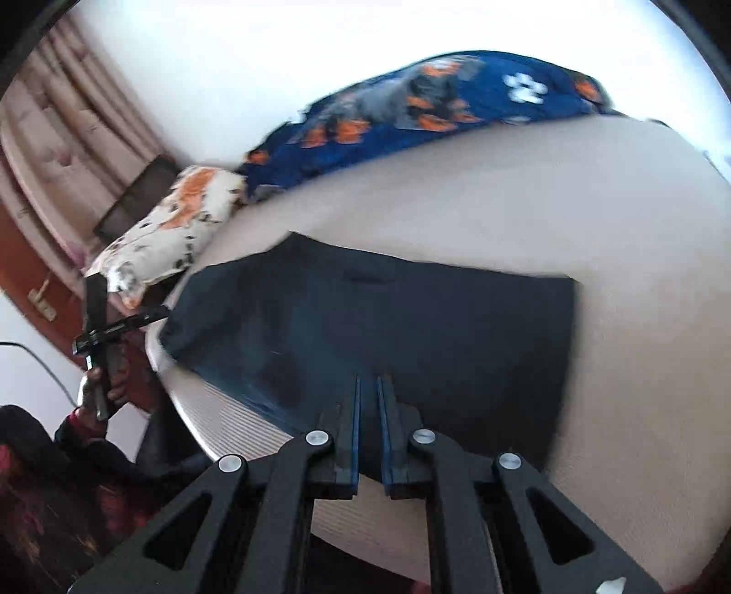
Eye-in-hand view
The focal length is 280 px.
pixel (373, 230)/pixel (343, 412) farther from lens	Pixel (373, 230)
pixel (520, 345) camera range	0.154 meters
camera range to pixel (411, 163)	0.411 meters
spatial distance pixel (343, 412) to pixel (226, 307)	0.296 meters
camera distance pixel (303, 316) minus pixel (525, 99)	-0.056 meters
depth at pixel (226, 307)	0.332 meters
